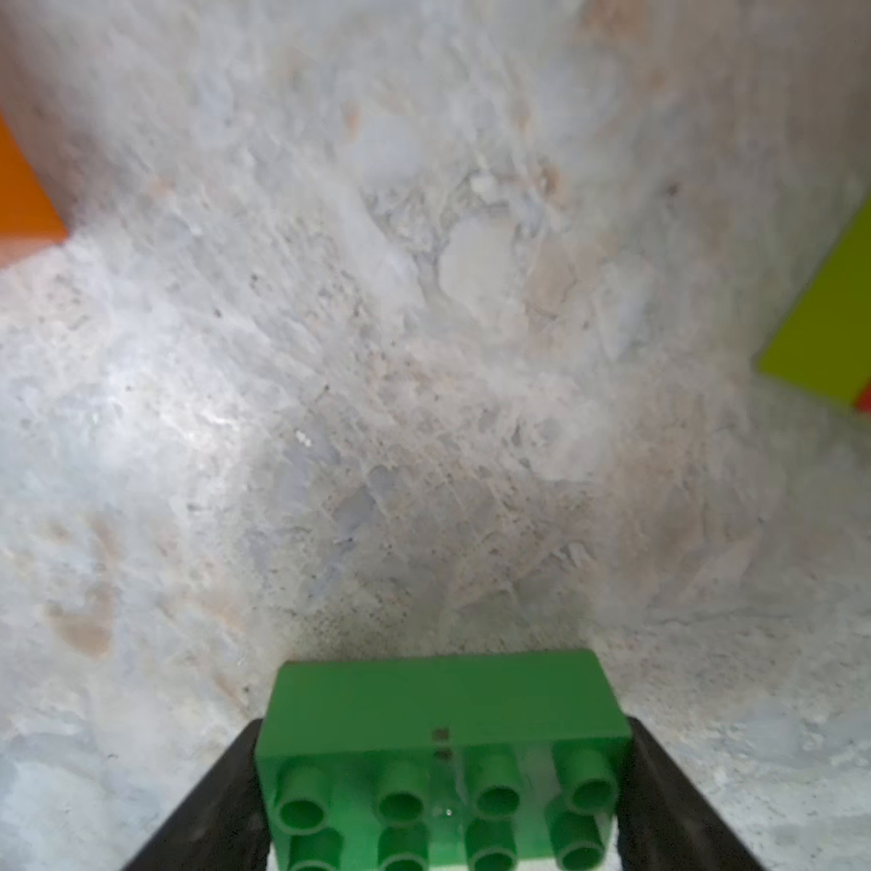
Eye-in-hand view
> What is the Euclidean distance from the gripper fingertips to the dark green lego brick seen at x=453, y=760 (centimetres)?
1.7
